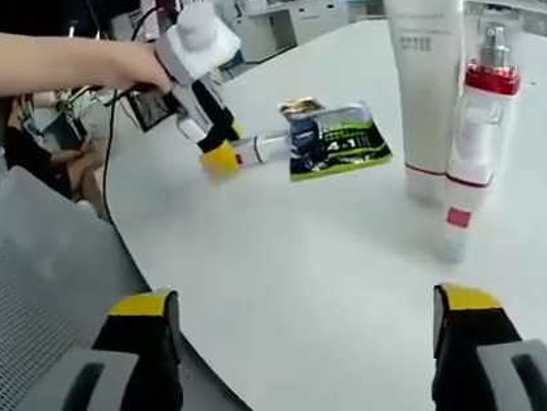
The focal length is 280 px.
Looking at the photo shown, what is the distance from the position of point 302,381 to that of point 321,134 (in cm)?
29.4

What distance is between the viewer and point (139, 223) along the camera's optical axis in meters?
0.340

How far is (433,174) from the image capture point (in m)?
0.202

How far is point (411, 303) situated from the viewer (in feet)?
0.553

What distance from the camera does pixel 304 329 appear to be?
184 mm

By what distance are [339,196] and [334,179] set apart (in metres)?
0.027

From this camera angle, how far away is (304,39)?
2610 millimetres

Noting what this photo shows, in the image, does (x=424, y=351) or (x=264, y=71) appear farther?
(x=264, y=71)

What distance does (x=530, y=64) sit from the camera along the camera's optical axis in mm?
339

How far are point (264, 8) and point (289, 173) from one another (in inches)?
138.27

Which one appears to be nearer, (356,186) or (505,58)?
(505,58)

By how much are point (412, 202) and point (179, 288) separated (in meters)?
0.232

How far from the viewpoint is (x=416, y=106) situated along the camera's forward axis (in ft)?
0.570

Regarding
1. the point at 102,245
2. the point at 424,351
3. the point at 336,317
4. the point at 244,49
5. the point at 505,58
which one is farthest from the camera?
the point at 244,49

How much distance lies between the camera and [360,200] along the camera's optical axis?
254 millimetres

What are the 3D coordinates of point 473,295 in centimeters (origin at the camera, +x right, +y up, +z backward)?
(7.6, -3.8, -8.3)

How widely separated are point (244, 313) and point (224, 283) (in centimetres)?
3.7

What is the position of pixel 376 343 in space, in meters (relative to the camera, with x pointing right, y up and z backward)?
(0.065, -0.095, -0.158)

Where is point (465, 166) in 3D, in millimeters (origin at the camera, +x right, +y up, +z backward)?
(103, 18, -121)

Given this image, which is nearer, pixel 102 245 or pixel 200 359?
pixel 200 359

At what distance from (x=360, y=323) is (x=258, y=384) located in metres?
0.083

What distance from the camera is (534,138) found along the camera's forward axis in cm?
21.9

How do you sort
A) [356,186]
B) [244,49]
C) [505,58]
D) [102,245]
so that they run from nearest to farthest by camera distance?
[505,58] < [356,186] < [102,245] < [244,49]
